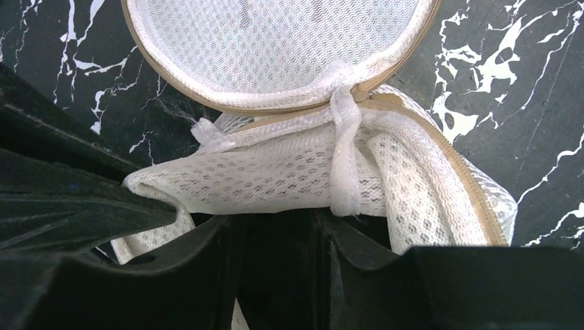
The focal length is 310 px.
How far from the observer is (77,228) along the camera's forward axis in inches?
4.18

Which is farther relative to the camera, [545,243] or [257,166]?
[545,243]

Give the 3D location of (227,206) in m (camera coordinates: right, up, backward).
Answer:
(-0.025, -0.016, -0.116)

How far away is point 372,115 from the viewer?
11.8 centimetres

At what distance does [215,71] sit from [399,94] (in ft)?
0.305

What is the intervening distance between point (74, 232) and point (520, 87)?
0.223 m

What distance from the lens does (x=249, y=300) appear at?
0.512 ft

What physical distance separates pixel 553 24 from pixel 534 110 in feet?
0.144

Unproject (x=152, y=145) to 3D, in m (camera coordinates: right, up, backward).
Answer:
(-0.100, 0.014, -0.218)

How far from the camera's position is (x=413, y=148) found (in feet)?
0.332

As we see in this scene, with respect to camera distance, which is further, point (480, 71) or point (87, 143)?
point (480, 71)

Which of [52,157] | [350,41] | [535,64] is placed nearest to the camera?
[52,157]

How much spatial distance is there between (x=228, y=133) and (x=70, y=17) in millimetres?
162

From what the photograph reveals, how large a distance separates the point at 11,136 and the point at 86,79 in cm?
15.3

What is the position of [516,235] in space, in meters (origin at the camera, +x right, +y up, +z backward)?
(0.139, -0.044, -0.185)

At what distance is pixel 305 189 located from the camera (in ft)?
0.355

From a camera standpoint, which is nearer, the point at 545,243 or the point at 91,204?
the point at 91,204

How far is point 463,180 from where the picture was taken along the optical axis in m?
0.094

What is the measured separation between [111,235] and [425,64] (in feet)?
0.588

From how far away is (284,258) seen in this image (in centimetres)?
15.5

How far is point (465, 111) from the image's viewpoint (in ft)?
0.574

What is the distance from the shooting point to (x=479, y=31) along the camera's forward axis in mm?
165

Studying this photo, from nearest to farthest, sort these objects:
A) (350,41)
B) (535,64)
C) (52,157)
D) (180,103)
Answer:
(52,157) → (350,41) → (535,64) → (180,103)
